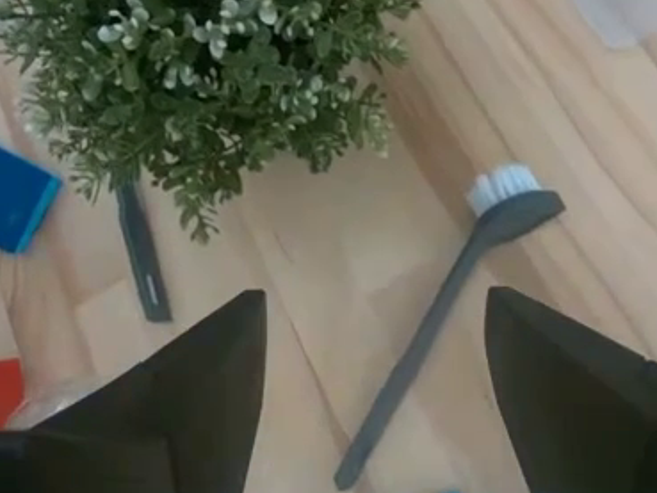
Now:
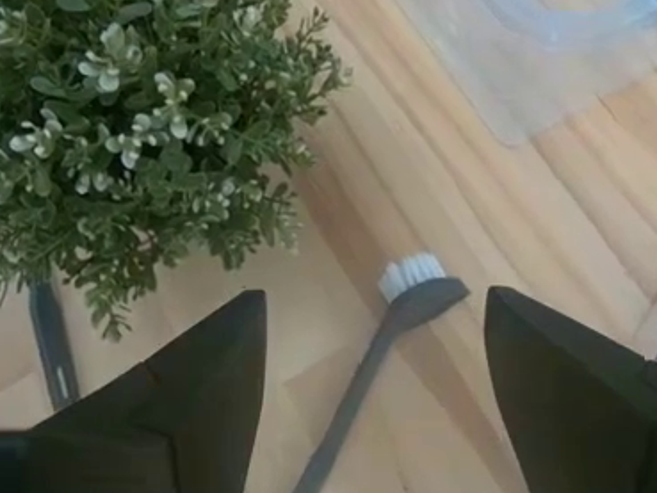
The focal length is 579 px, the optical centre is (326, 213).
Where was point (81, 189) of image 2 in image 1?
[168, 84]
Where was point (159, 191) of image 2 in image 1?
[247, 84]
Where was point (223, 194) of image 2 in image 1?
[311, 91]
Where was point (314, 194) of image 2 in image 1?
[398, 102]
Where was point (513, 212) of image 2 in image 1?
[618, 122]
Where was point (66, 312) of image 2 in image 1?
[154, 222]
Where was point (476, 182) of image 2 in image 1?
[576, 90]
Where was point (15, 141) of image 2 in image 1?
[103, 31]
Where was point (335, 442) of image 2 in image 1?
[418, 354]
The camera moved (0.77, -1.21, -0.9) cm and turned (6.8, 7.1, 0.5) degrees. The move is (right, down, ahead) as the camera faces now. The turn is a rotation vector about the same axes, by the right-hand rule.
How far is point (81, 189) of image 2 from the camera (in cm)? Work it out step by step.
Match in image 1: (168, 84)
Lens distortion: small
Corrected for the turn = (168, 84) rotated by (-6.8, -7.1, -0.5) degrees = (91, 152)
Parallax in y = 152 - 189 = -37 px
Pixels from centre = 152 - 213 = -61 px
Depth = (focal length × move down - pixels from centre × move ahead) / parallax = (579 × (-1.21) - (-61) × (-0.9)) / (-37) = (-700.59 - 54.9) / (-37) = -755.49 / (-37) = 20.4 cm
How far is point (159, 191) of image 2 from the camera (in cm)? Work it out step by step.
Match in image 1: (247, 84)
Lens distortion: small
Corrected for the turn = (247, 84) rotated by (-6.8, -7.1, -0.5) degrees = (174, 153)
Parallax in y = 153 - 191 = -38 px
Pixels from centre = 153 - 213 = -60 px
Depth = (focal length × move down - pixels from centre × move ahead) / parallax = (579 × (-1.21) - (-60) × (-0.9)) / (-38) = (-700.59 - 54) / (-38) = -754.59 / (-38) = 19.9 cm
